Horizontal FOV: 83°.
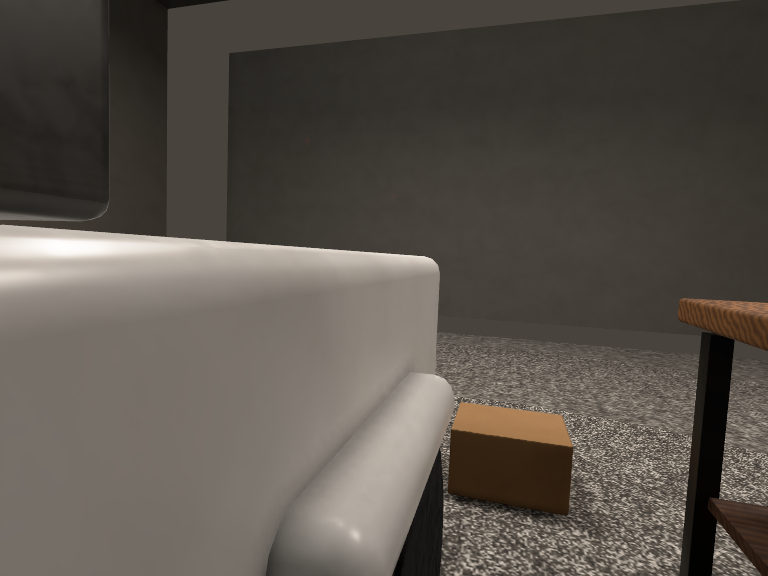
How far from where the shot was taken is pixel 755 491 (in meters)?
1.852

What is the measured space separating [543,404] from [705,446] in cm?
190.8

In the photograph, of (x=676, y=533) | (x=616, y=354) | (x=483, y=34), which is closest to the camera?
(x=676, y=533)

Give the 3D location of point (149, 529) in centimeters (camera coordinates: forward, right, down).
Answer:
(25.8, -13.9, 14.3)

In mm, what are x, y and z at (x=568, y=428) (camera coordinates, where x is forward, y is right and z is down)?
(2481, 1055, 804)

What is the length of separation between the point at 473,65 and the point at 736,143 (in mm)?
3868

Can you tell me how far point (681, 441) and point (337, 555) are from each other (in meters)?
2.643

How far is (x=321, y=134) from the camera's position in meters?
7.637

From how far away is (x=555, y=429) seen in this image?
5.726ft

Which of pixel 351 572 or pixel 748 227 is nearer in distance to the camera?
pixel 351 572

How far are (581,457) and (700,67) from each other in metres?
6.512

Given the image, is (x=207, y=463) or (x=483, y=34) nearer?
(x=207, y=463)

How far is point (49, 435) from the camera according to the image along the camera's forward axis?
0.197 metres

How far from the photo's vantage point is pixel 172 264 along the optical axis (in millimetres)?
280

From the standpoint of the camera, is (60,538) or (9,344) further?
(60,538)

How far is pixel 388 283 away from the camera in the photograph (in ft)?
2.441

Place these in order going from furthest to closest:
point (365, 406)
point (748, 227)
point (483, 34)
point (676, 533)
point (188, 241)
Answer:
point (483, 34) → point (748, 227) → point (676, 533) → point (365, 406) → point (188, 241)

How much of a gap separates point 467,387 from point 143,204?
545.7 centimetres

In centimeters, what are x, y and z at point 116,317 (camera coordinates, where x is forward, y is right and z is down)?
(22.9, -14.1, 1.6)

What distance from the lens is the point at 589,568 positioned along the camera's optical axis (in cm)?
134.0

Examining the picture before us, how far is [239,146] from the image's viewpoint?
26.572ft

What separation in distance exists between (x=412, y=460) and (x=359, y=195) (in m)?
7.178

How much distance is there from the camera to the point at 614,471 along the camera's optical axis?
1982mm
